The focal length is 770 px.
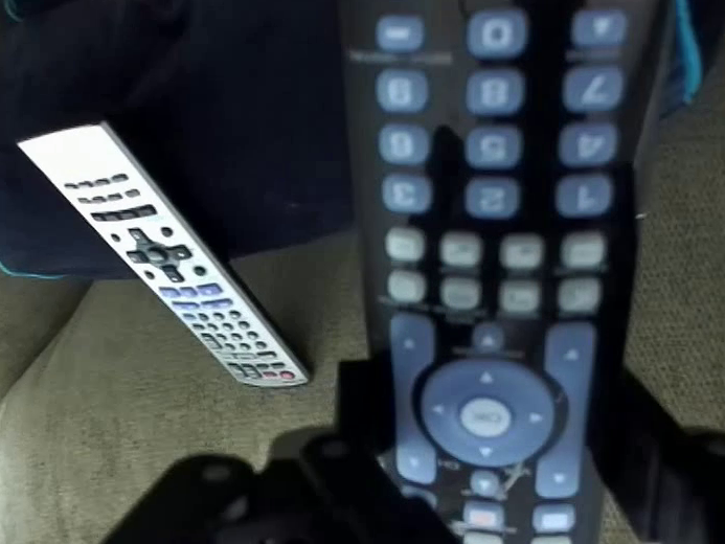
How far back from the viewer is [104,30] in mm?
368

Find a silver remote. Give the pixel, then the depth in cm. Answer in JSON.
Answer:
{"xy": [162, 257], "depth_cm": 35.3}

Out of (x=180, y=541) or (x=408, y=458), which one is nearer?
(x=180, y=541)

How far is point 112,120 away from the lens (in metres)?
0.326

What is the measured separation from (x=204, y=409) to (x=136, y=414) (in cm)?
5.5

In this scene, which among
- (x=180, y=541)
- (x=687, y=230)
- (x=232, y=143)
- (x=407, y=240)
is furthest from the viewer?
(x=687, y=230)

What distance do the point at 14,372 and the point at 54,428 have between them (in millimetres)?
101

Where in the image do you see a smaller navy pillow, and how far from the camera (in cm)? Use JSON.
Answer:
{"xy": [142, 116], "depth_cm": 34.0}

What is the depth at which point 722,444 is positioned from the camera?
12.5 centimetres

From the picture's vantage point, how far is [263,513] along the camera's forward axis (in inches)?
4.46

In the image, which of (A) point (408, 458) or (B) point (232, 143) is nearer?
(A) point (408, 458)

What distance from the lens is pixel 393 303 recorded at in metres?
0.139

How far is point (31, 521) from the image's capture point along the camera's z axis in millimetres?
515

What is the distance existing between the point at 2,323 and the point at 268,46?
372 mm

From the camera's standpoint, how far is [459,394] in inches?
5.61

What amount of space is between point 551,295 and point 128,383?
411 mm

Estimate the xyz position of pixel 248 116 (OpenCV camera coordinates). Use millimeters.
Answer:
(-48, -65, 322)

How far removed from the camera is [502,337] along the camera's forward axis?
136mm

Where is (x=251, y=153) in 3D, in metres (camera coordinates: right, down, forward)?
(-0.048, -0.050, 0.329)
